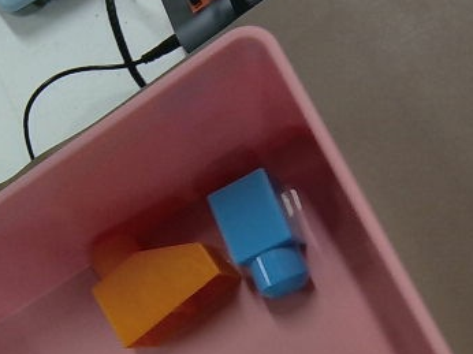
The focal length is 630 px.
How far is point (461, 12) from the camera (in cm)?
31.3
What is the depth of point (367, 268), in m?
0.31
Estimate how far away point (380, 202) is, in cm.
31.6
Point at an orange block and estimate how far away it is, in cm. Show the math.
Pixel: (161, 289)
Opposite edges: (109, 320), (218, 254)
Size in the image = √((218 - 109)² + (320 - 254)²) = 127 px
Actual size ≈ 6.5 cm
Distance = focal length · actual size / size in the image = 630 · 6.5 / 127 = 32.2 cm
